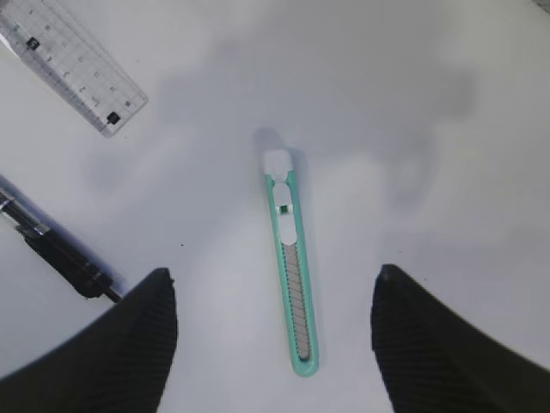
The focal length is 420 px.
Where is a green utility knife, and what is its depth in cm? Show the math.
Position in the image: (278, 165)
Opposite edges: (276, 150), (309, 375)
Apparent size = √((309 − 276)² + (375 − 150)²) = 227 px
Physical size ≈ 12.6 cm
Depth = focal length × physical size ÷ apparent size = 420 × 12.6 ÷ 227 = 23.3 cm
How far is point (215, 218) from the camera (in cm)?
22.8
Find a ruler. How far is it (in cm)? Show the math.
Position in the image: (40, 32)
Opposite edges: (44, 80), (89, 35)
Apparent size = √((89 − 44)² + (80 − 35)²) = 64 px
Physical size ≈ 3.2 cm
Depth = focal length × physical size ÷ apparent size = 420 × 3.2 ÷ 64 = 21.0 cm
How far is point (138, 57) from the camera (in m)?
0.216
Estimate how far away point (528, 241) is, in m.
0.236
